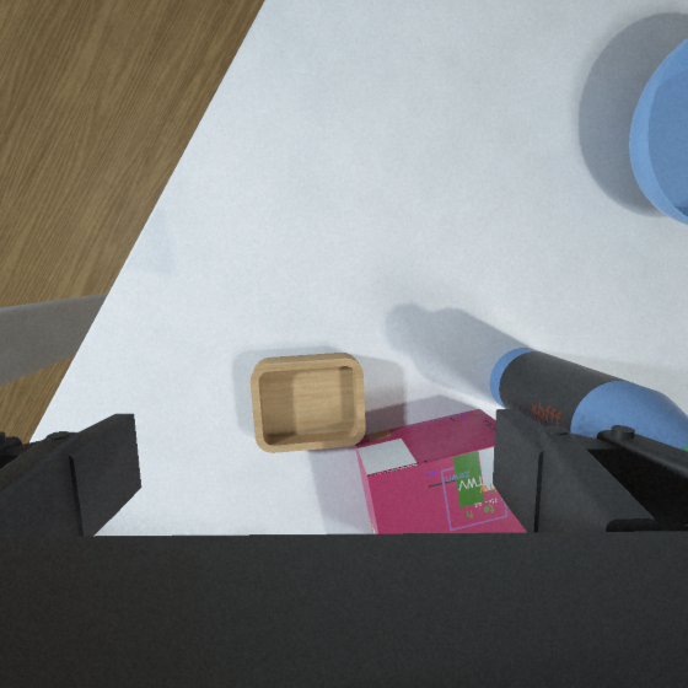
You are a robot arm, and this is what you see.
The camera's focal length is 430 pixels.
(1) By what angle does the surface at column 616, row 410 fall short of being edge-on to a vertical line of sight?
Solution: about 21°
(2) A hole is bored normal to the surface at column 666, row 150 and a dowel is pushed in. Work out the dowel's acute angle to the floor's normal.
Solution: about 0°
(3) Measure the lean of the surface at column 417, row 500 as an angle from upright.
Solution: about 90°
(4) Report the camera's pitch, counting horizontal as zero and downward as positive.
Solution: about 78°
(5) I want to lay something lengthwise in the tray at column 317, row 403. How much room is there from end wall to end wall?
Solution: about 6.5 cm
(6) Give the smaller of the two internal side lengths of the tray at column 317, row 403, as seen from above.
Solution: about 5.2 cm
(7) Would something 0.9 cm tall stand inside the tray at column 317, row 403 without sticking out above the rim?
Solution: yes
